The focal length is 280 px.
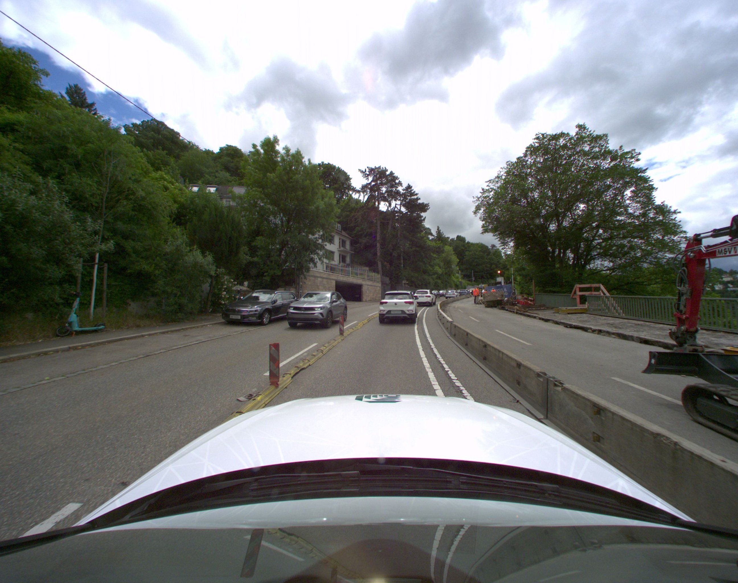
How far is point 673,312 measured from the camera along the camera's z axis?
545cm

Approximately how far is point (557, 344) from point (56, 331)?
13.9 m

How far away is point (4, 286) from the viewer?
6812 millimetres

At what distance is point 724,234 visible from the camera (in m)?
3.38

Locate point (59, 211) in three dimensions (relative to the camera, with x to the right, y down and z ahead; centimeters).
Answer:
(-755, -186, 661)

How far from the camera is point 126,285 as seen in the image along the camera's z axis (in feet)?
34.2

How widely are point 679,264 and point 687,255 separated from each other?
0.19m

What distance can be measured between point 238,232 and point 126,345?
8446 millimetres

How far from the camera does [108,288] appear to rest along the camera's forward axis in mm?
9612

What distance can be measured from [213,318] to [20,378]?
337 inches

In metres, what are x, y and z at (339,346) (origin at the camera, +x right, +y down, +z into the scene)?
(-0.97, 1.55, 7.63)

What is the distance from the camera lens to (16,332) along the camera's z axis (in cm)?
675

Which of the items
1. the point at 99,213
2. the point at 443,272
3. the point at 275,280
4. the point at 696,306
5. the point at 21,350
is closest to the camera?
the point at 696,306

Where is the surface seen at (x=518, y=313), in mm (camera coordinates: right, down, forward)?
(9785, 1590, 18665)

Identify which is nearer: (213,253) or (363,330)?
(363,330)

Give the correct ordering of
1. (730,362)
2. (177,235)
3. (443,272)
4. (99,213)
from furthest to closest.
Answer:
(443,272)
(177,235)
(99,213)
(730,362)

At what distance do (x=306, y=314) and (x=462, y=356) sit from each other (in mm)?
7006

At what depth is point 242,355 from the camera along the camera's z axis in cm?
645

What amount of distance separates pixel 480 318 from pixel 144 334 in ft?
47.0

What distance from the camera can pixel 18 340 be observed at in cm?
665

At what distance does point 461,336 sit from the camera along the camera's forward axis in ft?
24.9

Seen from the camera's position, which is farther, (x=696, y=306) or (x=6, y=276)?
(x=6, y=276)
